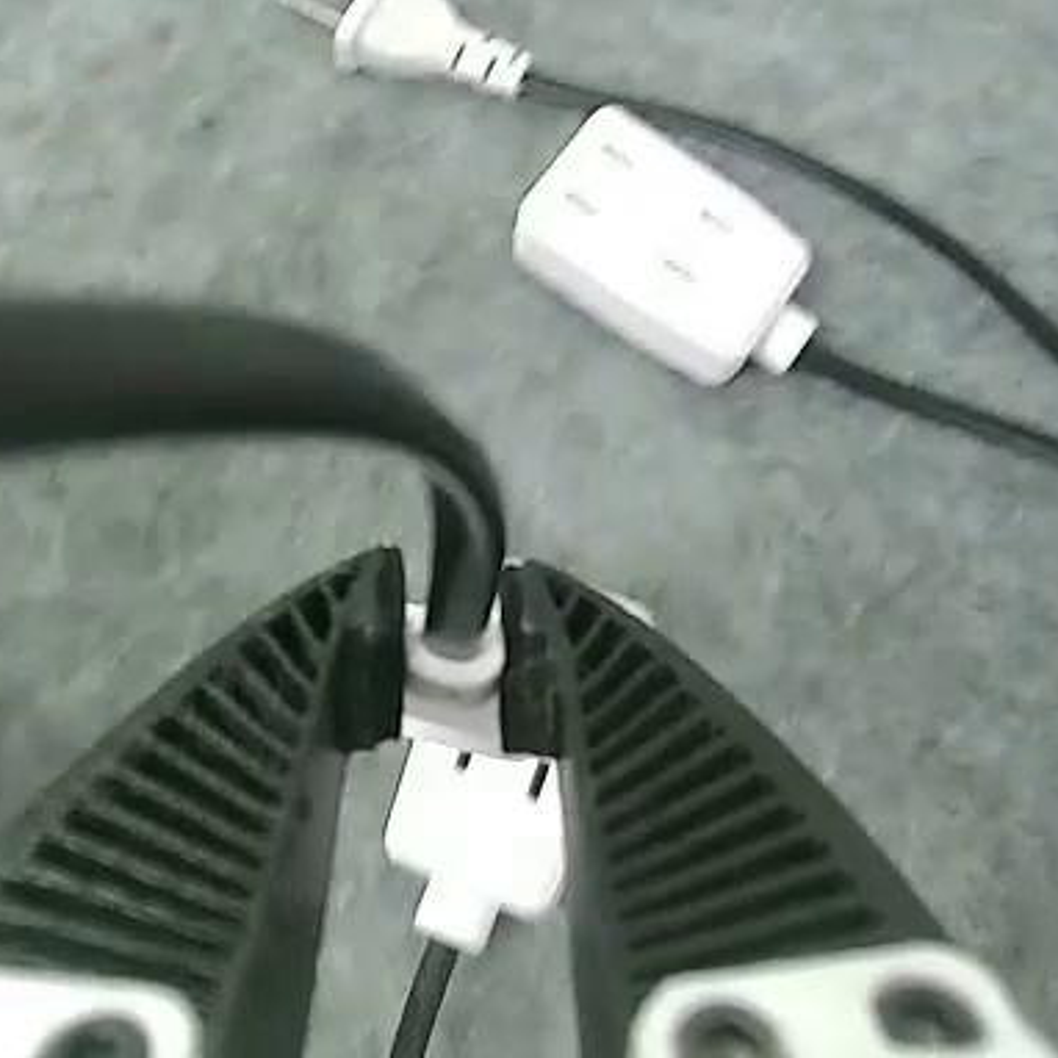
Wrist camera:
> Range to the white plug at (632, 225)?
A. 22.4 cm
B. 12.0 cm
A
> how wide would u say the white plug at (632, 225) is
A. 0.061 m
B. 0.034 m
B
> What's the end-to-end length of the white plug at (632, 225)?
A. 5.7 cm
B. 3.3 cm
A
